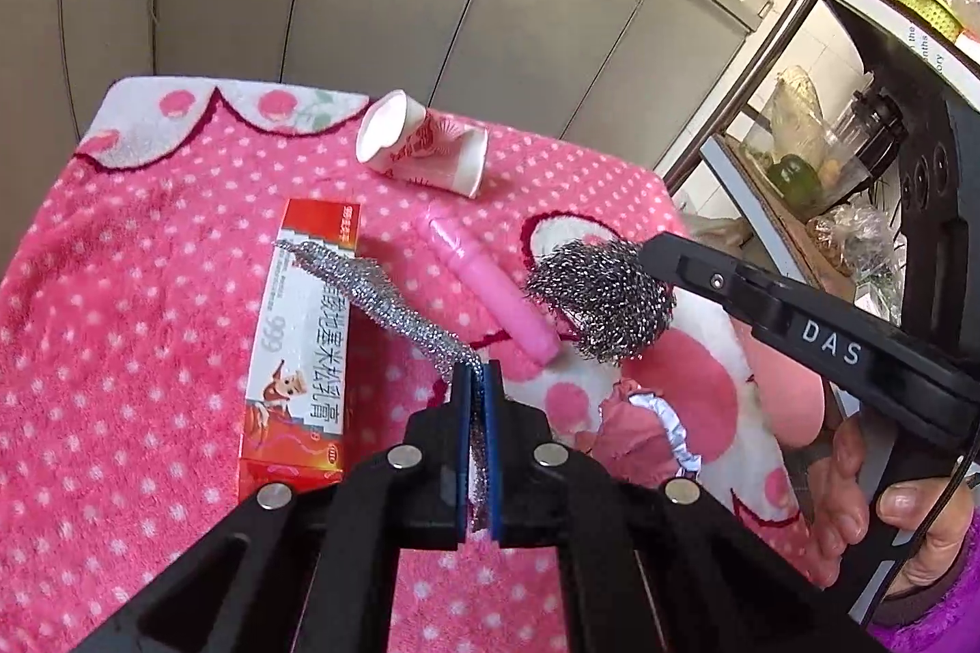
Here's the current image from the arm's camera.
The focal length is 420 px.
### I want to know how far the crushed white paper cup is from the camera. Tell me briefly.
Somewhere near 26.0 cm.

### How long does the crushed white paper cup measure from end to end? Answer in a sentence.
I'd put the crushed white paper cup at 9.1 cm.

